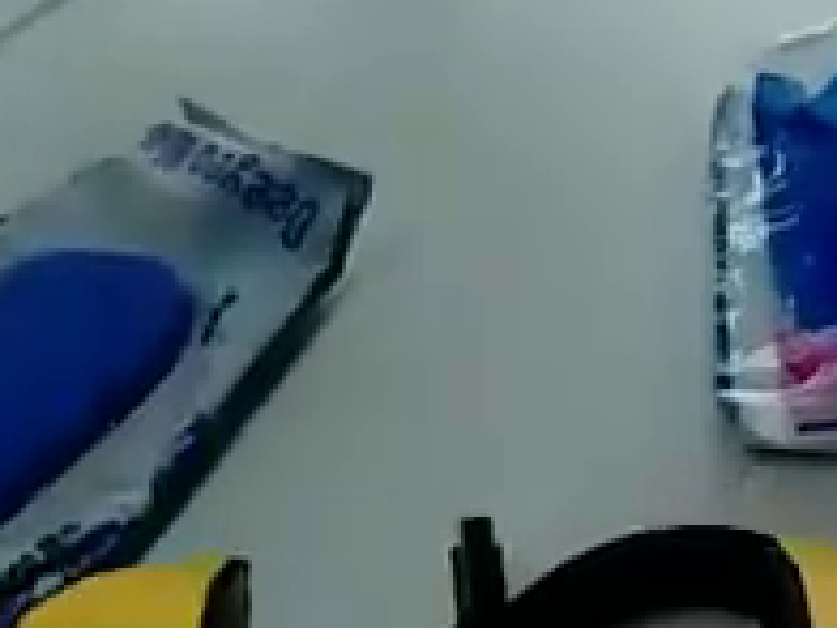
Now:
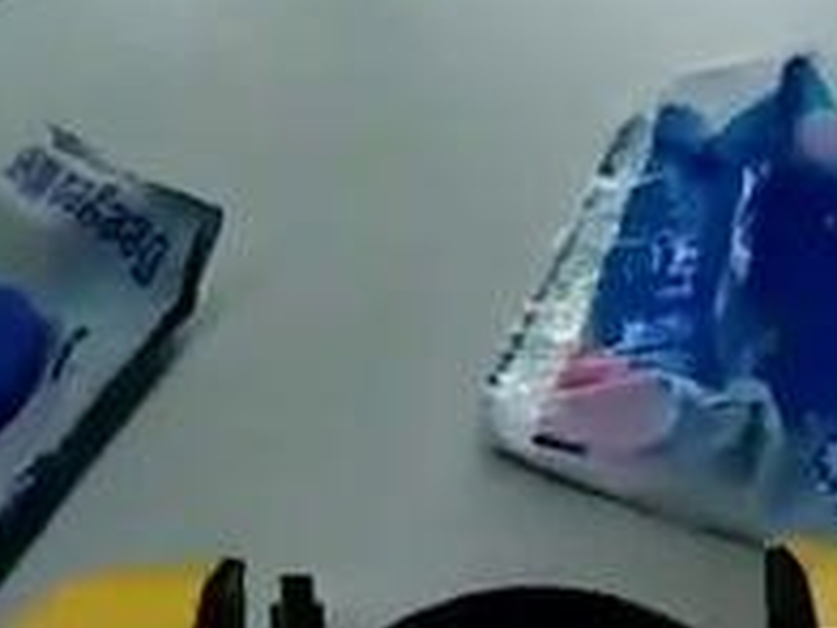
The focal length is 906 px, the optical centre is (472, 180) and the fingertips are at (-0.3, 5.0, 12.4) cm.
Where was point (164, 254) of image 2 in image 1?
[313, 219]
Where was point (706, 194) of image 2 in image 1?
[818, 155]
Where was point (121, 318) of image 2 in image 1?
[272, 282]
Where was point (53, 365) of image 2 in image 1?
[201, 329]
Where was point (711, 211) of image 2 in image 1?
[829, 170]
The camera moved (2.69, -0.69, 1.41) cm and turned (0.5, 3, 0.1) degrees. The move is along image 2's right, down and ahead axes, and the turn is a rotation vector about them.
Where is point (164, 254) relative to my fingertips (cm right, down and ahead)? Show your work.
Same point in image 1: (313, 219)
Lens distortion: too large to triangulate
Depth by eye ≈ 24.5 cm
Right of the camera ≈ -8.7 cm
Down from the camera ≈ 2.1 cm
Offset = (right, down, depth) - fingertips = (-8.7, 2.1, 24.5) - (-0.3, 5.0, 12.4) = (-8.4, -2.9, 12.1) cm
Between the fingers? no
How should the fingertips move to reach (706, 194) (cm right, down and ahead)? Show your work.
Same point in image 1: (818, 155)
Lens distortion: too large to triangulate
Depth by eye ≈ 25.2 cm
Right of the camera ≈ 6.7 cm
Down from the camera ≈ 0.4 cm
Offset = (right, down, depth) - fingertips = (6.7, 0.4, 25.2) - (-0.3, 5.0, 12.4) = (7.0, -4.6, 12.8) cm
Between the fingers? no
